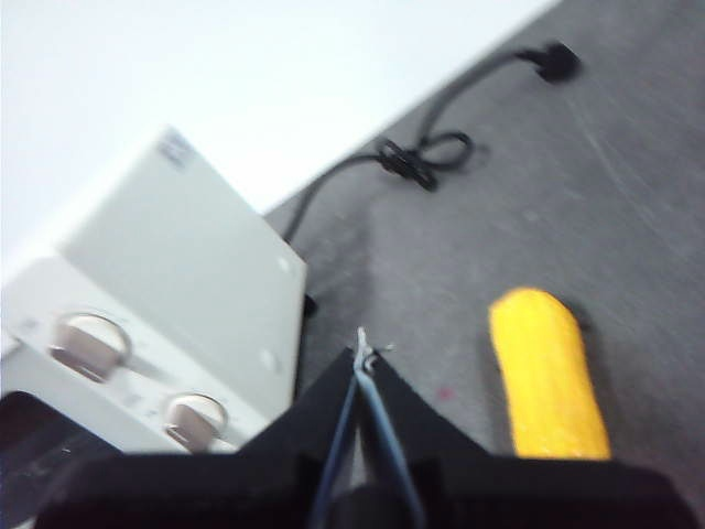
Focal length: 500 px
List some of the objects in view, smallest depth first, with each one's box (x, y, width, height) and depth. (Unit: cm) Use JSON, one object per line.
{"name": "yellow cylindrical object", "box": [489, 288, 121, 172], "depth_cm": 21.6}
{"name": "black power cord", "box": [283, 42, 298, 202], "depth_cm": 49.0}

